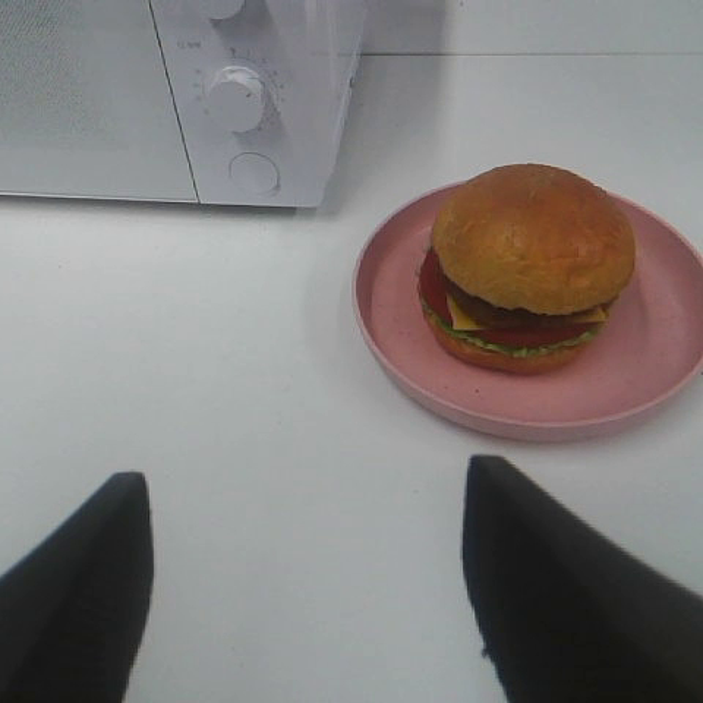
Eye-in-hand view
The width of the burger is 3.9 inches.
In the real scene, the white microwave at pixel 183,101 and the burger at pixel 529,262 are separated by 9.5 inches, point to point.
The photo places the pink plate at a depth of 16.8 inches.
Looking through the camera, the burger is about 14.4 inches away.
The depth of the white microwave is 18.4 inches.
